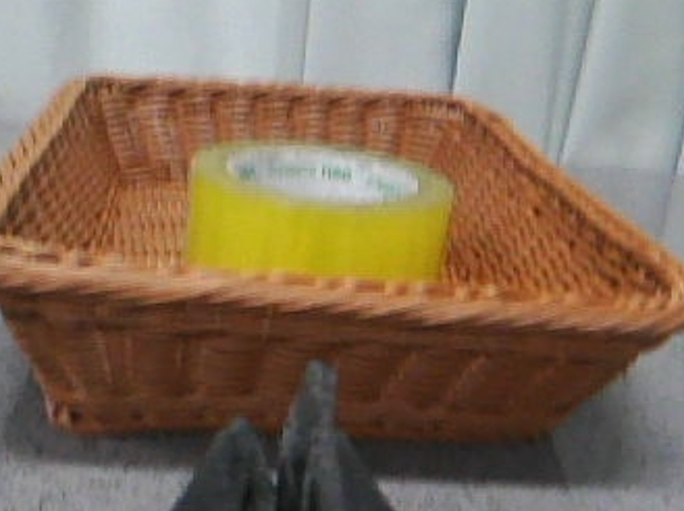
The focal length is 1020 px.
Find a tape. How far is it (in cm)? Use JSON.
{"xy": [321, 206], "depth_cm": 38.0}
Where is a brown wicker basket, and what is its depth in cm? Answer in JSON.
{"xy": [125, 293], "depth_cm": 28.6}
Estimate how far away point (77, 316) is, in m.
0.30
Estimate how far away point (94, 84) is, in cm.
58.4
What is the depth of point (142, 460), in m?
0.33
